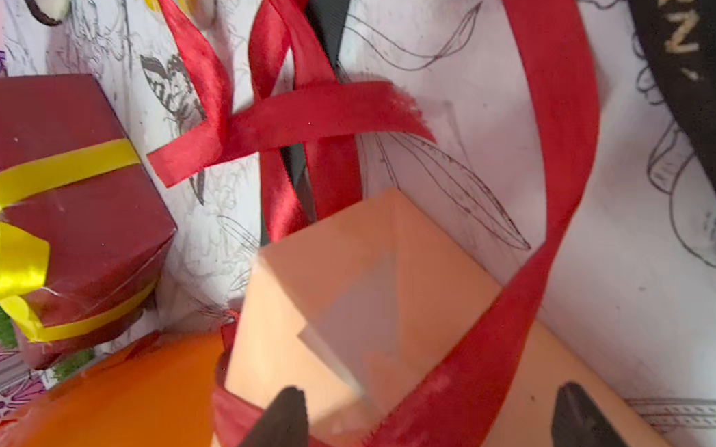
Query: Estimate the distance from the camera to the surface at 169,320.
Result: 38.3 centimetres.
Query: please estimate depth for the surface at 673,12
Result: 9.1 centimetres.
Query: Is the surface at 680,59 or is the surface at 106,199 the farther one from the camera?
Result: The surface at 106,199.
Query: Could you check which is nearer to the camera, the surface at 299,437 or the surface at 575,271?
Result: The surface at 299,437.
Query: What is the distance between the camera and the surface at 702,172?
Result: 9.9 centimetres.
